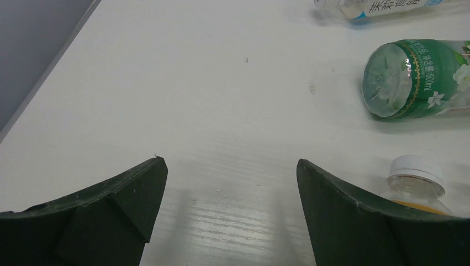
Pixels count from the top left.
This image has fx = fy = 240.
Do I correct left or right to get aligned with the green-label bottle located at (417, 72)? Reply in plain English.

Pretty sure it's right.

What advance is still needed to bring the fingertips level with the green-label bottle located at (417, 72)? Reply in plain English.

About 0.07 m.

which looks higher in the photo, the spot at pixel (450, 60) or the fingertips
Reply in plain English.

The spot at pixel (450, 60) is higher in the photo.

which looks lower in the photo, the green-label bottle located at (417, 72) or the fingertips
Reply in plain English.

The fingertips are lower in the photo.

